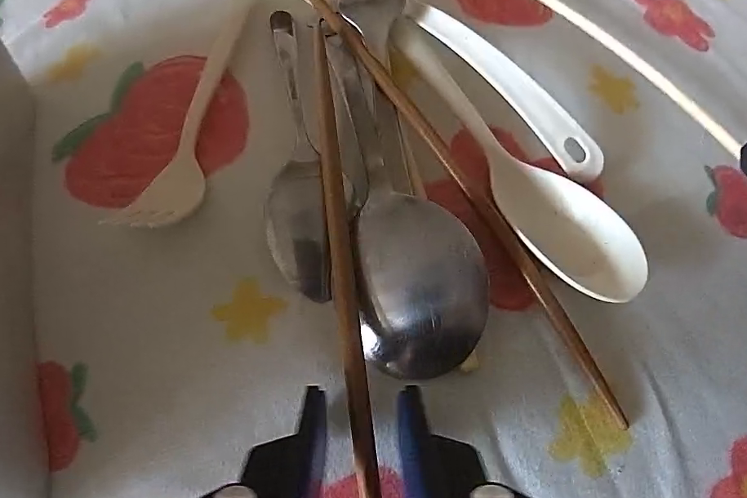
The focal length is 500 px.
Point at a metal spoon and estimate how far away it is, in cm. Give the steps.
Position in the image: (425, 294)
Opposite edges: (354, 230), (460, 223)
Size in pixels = √((460 - 354)² + (230 - 223)²) = 106 px
Physical size ≈ 2.9 cm
Distance = focal length · physical size / size in pixels = 500 · 2.9 / 106 = 13.7 cm
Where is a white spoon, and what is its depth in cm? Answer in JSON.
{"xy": [561, 220], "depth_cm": 14.9}
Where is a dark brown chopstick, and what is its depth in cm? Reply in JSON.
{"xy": [334, 202], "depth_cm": 14.3}
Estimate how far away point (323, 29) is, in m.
0.177
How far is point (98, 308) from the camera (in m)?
0.145
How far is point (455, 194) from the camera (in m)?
0.160
